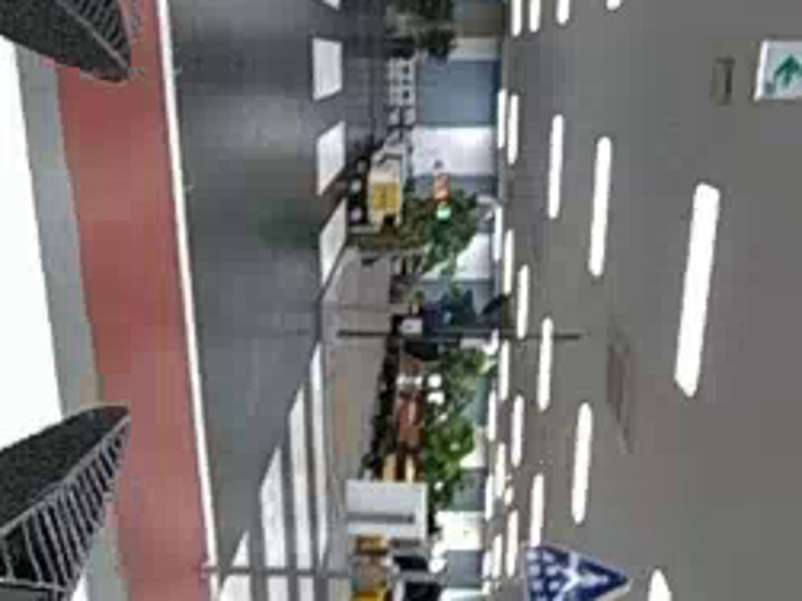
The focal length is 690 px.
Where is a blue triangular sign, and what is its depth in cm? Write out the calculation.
Pixel: (576, 586)
Edges: (528, 583), (627, 583)
Span in pixels = 627 - 528 = 99 px
Actual span ≈ 46.2 cm
Distance from the camera = focal length * actual span / span in pixels = 690 * 46.2 / 99 = 322.0 cm
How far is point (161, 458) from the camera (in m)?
2.821
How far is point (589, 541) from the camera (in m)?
6.590
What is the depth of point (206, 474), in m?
3.412
